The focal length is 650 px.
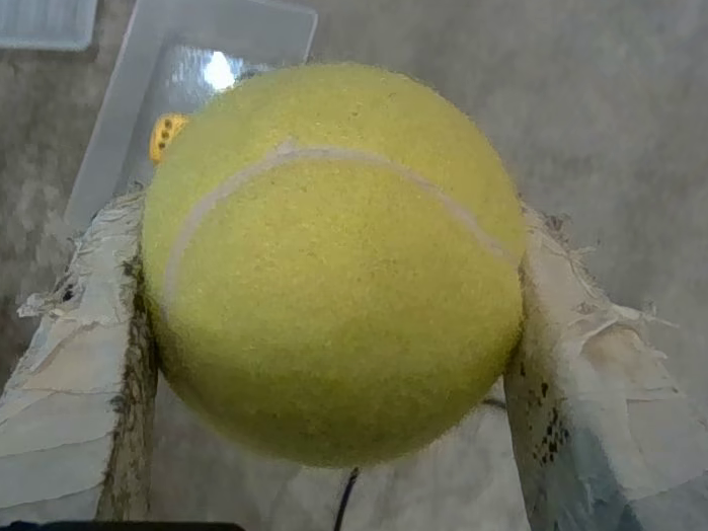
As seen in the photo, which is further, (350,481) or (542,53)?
(542,53)

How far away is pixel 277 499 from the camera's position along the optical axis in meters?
0.621

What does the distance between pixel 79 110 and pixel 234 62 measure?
0.176 metres

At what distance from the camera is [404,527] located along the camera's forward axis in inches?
24.52

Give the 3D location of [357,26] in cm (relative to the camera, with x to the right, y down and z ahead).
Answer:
(0.1, -25.7, 71.1)

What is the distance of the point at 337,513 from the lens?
0.621m

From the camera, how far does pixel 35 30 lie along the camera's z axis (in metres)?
0.686

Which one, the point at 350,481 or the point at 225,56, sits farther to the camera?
the point at 225,56

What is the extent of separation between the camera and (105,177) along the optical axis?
0.664 metres

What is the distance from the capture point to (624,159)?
70.3 centimetres

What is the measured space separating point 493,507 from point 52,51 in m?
0.654

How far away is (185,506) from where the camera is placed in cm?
61.3

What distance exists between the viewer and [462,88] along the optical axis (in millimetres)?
705

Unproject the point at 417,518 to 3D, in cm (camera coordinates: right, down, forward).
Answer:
(5.6, 23.6, 62.5)

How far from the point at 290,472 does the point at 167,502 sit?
121mm

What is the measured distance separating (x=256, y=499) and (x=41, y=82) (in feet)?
1.622

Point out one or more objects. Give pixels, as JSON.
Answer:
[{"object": "fuzzy yellow-green tennis ball", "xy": [332, 259]}, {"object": "clear box", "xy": [185, 26]}]
